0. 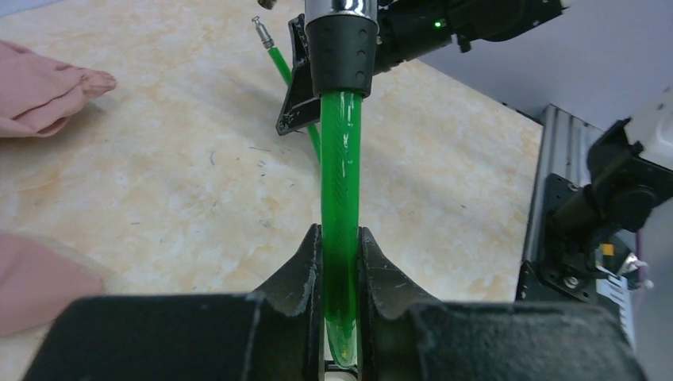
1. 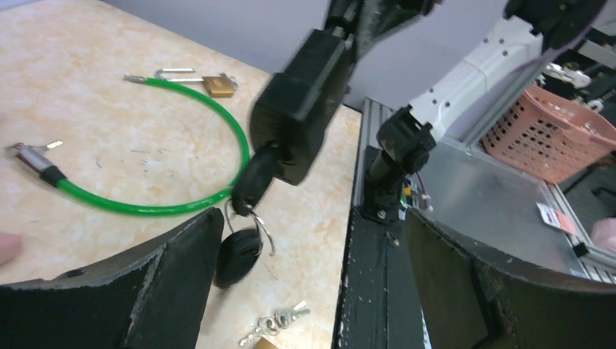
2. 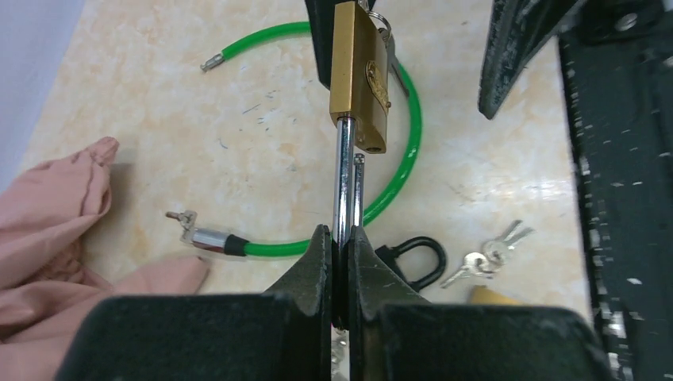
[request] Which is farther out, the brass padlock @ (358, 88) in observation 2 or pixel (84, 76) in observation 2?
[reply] Pixel (84, 76) in observation 2
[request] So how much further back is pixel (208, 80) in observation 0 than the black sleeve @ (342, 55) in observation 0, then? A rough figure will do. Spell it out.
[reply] Thirty-six centimetres
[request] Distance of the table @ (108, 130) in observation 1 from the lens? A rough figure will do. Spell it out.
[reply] Forty-six centimetres
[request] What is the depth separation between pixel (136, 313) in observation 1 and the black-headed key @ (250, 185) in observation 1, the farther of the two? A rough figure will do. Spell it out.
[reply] Four centimetres
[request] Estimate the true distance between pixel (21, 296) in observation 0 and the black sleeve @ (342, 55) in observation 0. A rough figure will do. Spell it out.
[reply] Twenty-nine centimetres
